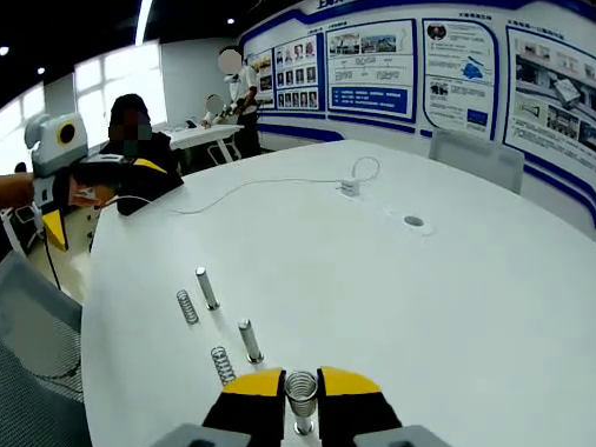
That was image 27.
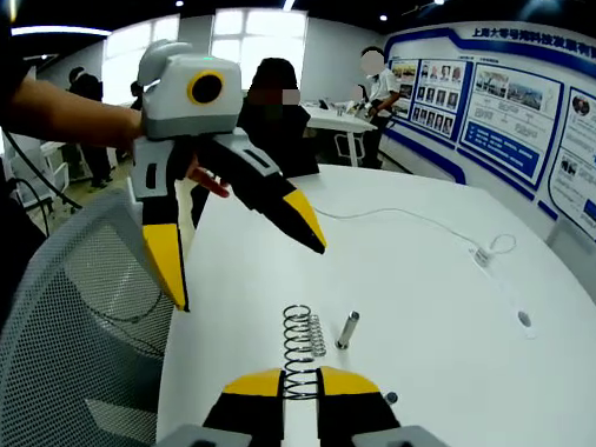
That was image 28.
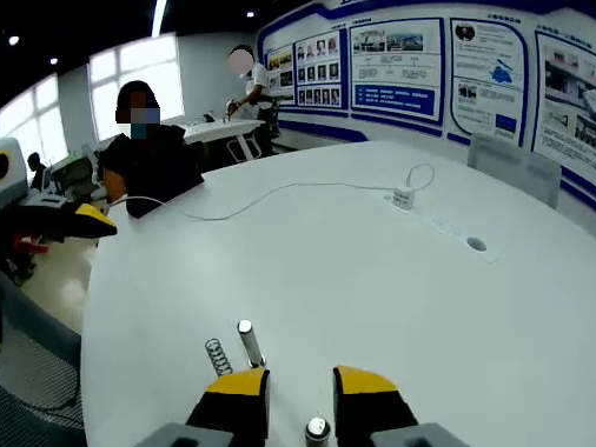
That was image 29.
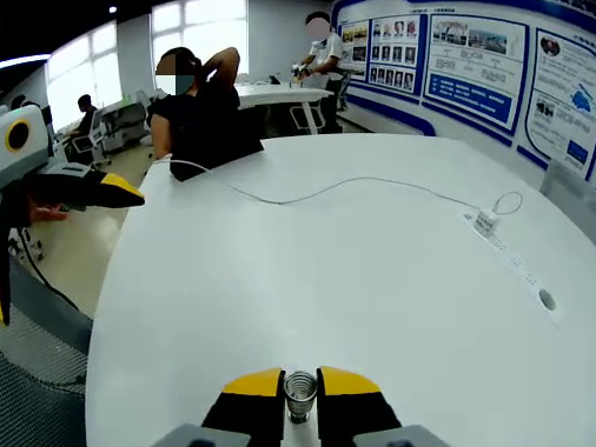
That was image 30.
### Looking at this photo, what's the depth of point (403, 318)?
About 0.22 metres

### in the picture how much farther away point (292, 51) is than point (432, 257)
About 3.38 metres

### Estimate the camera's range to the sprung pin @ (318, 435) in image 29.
About 0.10 metres

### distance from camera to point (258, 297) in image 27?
About 0.30 metres

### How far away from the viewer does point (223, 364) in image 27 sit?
About 0.21 metres

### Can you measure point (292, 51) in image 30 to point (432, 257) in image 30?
About 4.64 metres

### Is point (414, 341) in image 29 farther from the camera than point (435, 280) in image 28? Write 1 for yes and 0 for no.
0

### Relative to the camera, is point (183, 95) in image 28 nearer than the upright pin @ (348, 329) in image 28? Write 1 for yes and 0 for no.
1

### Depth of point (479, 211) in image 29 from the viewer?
About 0.46 metres

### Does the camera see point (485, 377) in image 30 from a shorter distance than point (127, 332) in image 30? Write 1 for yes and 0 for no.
1

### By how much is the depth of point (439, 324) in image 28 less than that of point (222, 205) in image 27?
0.25 metres

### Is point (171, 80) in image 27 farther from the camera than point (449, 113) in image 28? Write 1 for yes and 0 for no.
1

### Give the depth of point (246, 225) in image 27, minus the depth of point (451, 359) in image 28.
0.22 metres

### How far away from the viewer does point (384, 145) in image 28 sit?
About 4.23 metres

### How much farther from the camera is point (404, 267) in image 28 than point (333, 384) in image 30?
0.32 metres

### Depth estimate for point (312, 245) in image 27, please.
About 0.39 metres

